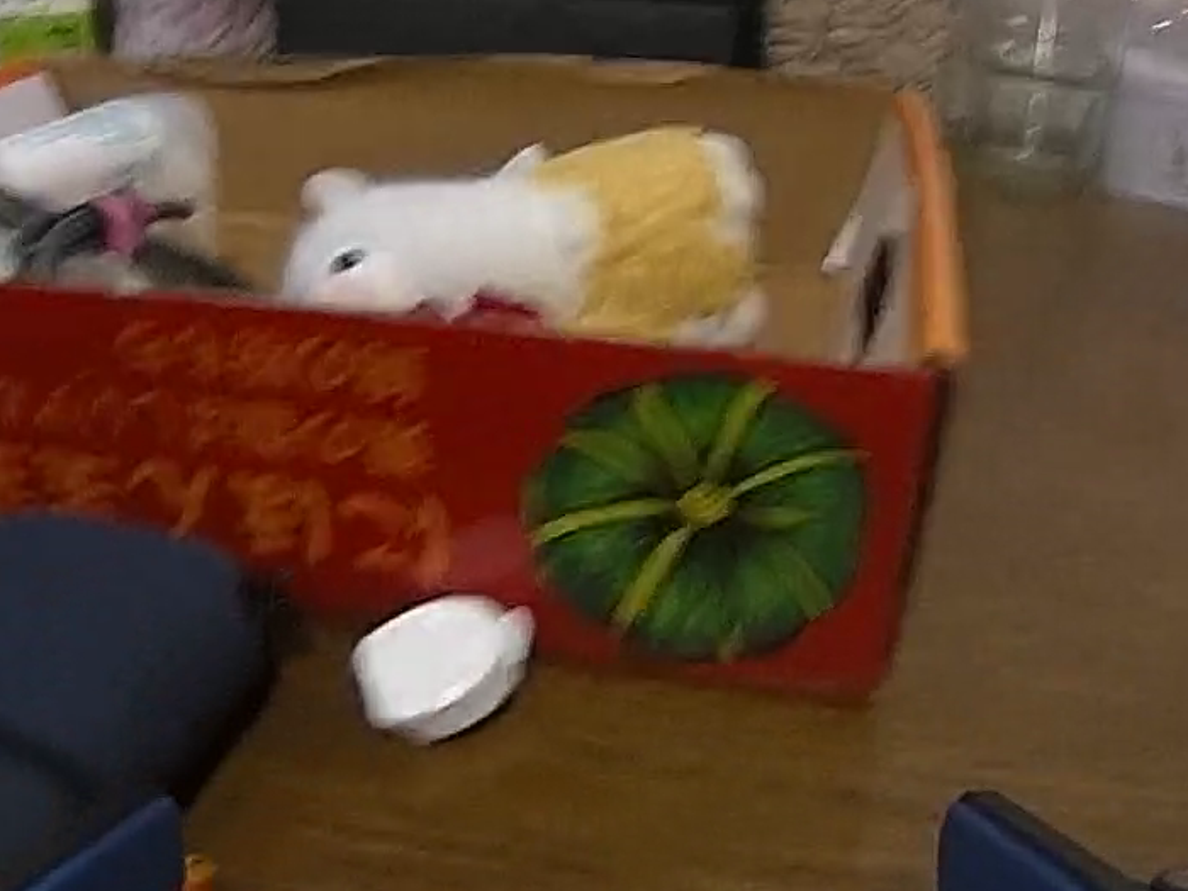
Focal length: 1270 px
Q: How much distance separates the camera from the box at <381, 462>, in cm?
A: 22.7 cm
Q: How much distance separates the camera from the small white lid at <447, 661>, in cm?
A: 22.6 cm
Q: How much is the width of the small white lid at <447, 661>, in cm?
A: 3.4 cm
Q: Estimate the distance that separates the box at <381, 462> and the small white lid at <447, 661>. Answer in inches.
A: 1.5 in
